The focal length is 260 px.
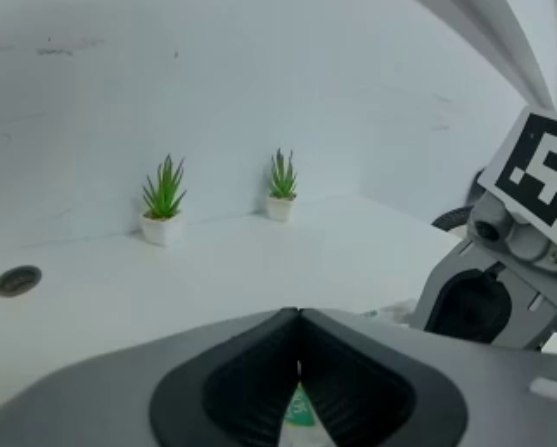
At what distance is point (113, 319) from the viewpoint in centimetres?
26.1

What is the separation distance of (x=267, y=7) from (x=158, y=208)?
0.392 m

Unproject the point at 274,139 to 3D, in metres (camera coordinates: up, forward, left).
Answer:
(0.163, 0.490, 0.010)

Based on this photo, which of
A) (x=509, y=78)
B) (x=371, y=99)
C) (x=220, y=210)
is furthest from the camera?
(x=509, y=78)

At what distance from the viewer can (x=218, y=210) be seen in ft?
1.600

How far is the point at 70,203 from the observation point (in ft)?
1.146

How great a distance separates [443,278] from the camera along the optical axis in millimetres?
180

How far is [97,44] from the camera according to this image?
27.8 centimetres

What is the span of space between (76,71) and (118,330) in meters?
0.340

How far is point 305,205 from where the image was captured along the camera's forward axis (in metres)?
0.577

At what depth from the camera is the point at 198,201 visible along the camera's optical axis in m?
0.460

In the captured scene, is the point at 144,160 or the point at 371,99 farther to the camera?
the point at 371,99

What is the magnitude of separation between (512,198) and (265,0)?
0.479 meters

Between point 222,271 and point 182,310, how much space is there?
85 millimetres

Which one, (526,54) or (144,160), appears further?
(526,54)

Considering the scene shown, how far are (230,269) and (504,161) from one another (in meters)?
0.331

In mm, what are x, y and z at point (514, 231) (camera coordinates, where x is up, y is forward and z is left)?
(-10, 127, -145)

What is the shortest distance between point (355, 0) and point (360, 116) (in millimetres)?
278

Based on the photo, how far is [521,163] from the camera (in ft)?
0.375

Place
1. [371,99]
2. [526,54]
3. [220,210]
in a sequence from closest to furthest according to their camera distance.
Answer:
1. [220,210]
2. [371,99]
3. [526,54]

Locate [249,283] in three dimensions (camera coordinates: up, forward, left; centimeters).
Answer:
(-7.9, 34.3, 3.7)

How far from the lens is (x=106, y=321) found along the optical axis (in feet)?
0.842

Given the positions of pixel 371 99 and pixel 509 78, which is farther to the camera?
pixel 509 78
